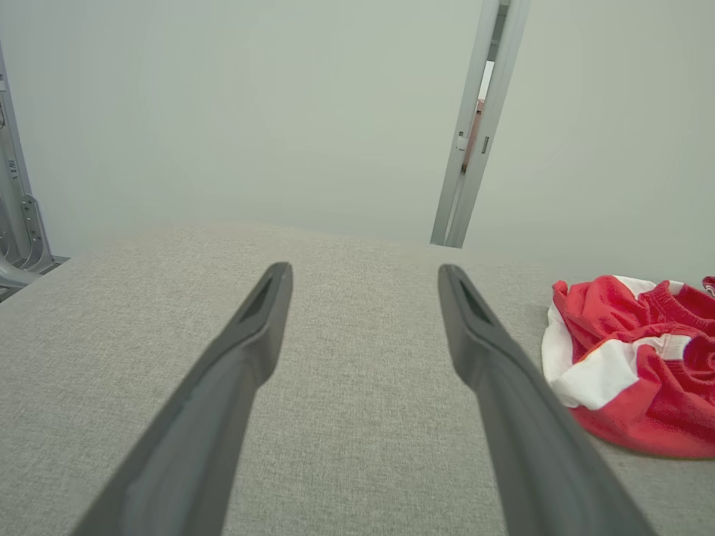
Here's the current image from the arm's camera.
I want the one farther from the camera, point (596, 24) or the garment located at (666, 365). Point (596, 24) is further away.
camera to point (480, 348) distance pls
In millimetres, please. 82 millimetres, roughly.
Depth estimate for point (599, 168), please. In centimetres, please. Estimated at 77.7 centimetres.
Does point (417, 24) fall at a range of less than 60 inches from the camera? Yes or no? Yes
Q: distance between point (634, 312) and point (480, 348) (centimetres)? I get 33.6 centimetres.
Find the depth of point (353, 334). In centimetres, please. Looks like 32.9 centimetres.
